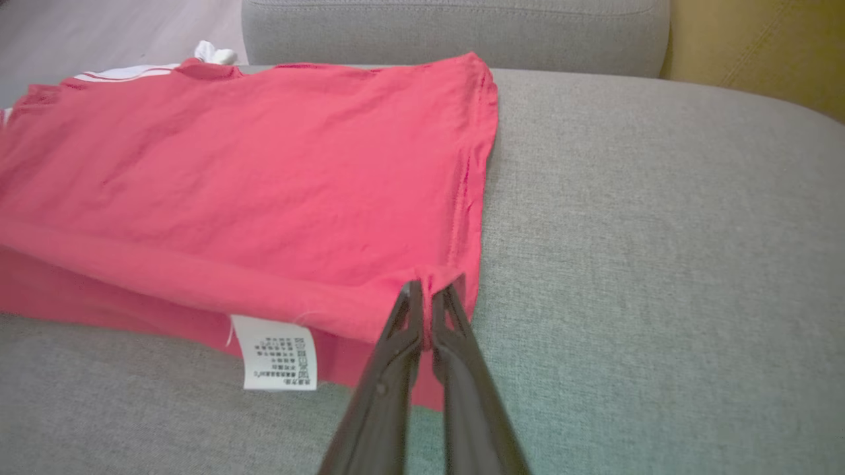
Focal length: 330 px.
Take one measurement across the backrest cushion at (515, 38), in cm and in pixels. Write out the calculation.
Actual size ≈ 53.0 cm
Edges: (243, 38), (667, 38)
Apparent size = 667 − 243 = 424 px
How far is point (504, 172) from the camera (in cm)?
20.1
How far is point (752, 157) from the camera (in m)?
0.204
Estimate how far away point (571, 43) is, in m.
0.356
